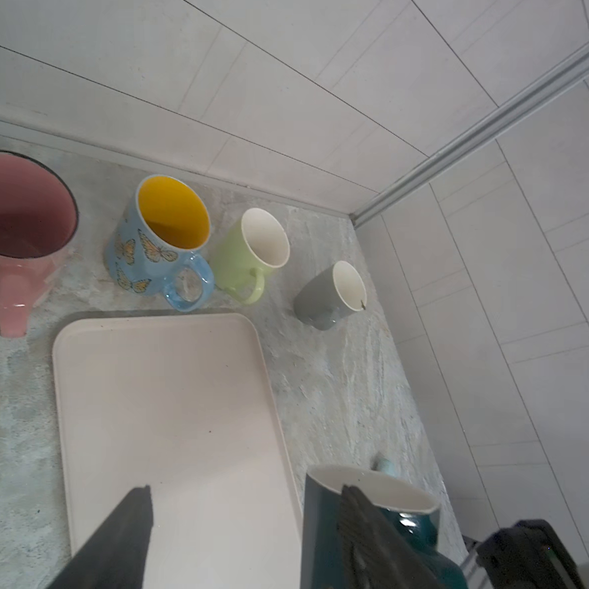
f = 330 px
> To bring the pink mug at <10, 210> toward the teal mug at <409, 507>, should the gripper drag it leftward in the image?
No.
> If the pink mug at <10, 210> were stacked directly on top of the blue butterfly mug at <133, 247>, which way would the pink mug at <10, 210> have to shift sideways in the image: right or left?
Right.
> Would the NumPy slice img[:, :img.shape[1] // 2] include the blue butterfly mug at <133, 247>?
Yes.
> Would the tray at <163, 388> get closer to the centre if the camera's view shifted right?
No.
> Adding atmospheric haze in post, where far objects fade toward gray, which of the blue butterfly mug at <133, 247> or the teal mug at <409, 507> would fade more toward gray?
The blue butterfly mug.
